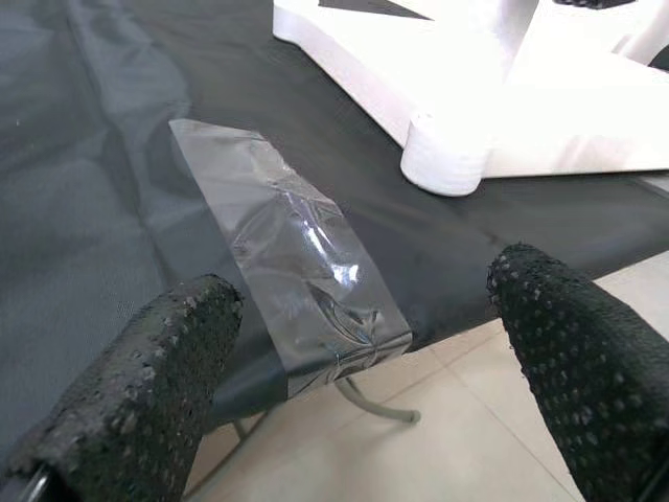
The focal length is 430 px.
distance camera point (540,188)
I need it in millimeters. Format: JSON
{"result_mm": 327}

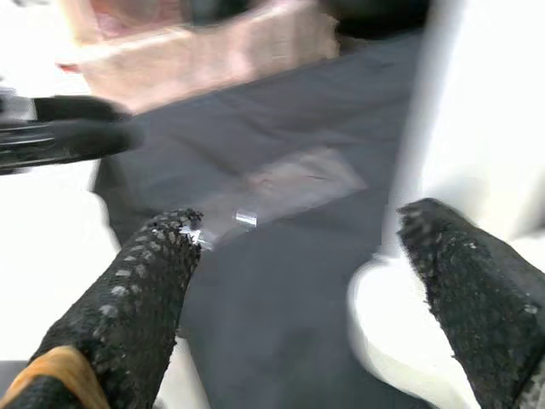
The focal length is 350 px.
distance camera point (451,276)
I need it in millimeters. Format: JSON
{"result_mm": 78}

